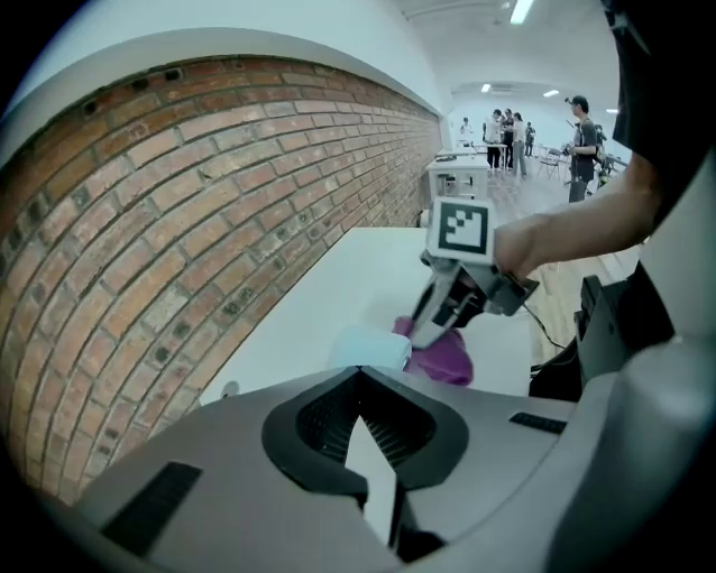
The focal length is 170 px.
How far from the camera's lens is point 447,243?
0.154 m

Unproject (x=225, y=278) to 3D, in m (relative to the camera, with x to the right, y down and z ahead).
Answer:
(-0.323, -0.019, 0.350)

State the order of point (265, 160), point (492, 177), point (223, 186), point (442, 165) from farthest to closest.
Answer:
1. point (492, 177)
2. point (442, 165)
3. point (265, 160)
4. point (223, 186)

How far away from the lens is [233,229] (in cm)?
34.8

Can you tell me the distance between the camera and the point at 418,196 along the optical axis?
1.502m

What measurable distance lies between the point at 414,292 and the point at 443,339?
0.594 feet

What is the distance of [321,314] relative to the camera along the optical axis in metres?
0.410

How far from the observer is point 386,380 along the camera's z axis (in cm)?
8.5

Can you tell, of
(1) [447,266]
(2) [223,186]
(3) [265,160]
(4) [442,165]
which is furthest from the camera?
(4) [442,165]

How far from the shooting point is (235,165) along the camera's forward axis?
305mm

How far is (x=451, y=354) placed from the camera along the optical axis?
195 mm

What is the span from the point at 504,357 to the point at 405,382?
0.272m

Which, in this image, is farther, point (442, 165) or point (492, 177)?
point (492, 177)

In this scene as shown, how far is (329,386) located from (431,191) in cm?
195.6

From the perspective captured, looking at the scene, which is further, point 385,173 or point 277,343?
point 385,173

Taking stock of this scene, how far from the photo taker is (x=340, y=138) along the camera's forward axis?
570 millimetres

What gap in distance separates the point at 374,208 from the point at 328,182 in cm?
35.6

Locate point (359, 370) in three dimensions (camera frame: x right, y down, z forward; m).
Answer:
(0.001, 0.053, 0.100)

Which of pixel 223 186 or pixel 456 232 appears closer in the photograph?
pixel 456 232

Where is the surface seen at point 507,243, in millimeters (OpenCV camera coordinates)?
(162, -46, 147)

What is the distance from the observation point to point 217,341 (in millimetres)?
345

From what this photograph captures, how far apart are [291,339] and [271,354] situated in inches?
2.42

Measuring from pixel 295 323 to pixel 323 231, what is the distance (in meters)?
0.353
